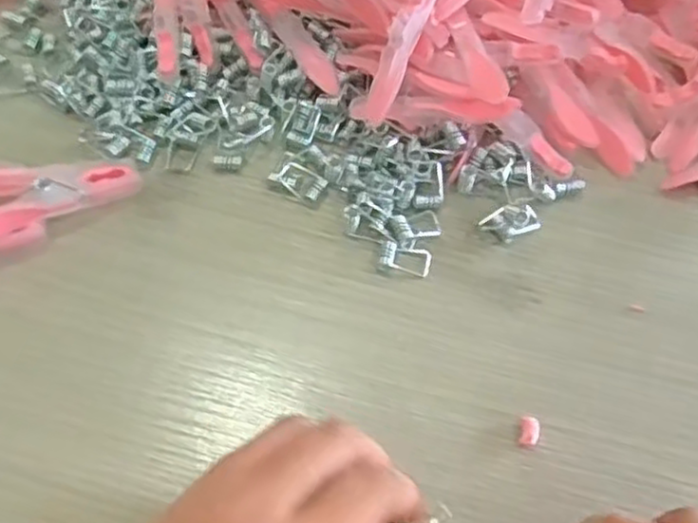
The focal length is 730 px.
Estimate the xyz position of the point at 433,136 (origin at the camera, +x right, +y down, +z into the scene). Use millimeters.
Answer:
(42, -62, 359)

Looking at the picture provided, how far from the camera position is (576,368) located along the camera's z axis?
306 millimetres

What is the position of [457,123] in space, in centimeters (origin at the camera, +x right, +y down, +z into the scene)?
(5.3, -6.7, 35.4)

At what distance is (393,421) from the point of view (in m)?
0.295

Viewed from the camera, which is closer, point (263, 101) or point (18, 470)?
point (18, 470)

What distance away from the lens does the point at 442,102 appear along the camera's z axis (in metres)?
0.350

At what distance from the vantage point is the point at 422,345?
313mm

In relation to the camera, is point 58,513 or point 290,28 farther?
point 290,28

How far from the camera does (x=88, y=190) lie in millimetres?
338

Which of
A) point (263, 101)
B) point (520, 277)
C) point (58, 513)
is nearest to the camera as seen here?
point (58, 513)

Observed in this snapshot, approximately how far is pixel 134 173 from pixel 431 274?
0.496ft

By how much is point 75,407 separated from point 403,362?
13.7 cm

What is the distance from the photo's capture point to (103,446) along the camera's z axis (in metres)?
0.292

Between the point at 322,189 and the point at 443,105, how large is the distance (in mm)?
71

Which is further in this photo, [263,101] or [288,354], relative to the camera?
[263,101]

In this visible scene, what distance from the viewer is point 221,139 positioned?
0.368 metres

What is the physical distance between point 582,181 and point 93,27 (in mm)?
272

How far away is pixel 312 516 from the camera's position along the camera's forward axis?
8.52 inches

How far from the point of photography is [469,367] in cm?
30.7

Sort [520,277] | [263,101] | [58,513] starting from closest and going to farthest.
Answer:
[58,513]
[520,277]
[263,101]

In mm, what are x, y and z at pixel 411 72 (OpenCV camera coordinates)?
(31, -92, 355)

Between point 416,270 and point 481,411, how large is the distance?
0.235ft

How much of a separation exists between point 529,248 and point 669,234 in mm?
69
